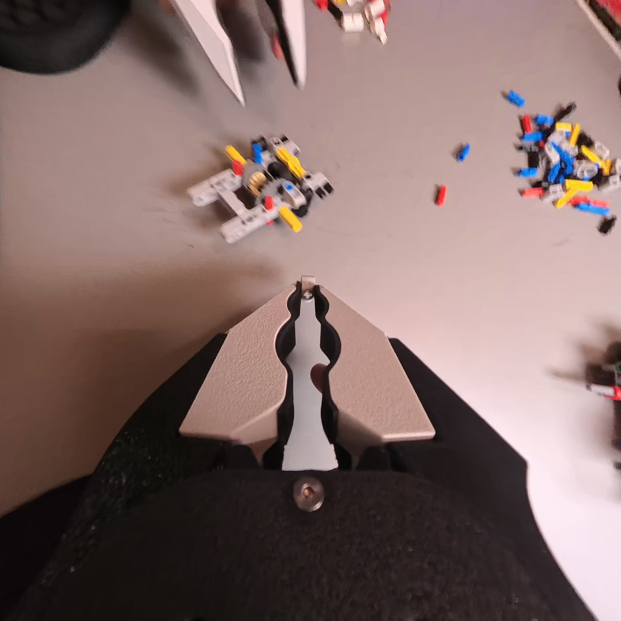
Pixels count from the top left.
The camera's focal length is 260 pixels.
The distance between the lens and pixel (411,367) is 8.2cm.
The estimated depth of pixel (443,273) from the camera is 19.0cm.
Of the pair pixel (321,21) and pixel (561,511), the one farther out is pixel (321,21).
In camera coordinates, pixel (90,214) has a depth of 18.0cm.
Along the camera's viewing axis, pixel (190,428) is 6.5cm out.
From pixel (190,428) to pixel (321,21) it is 32.7cm.
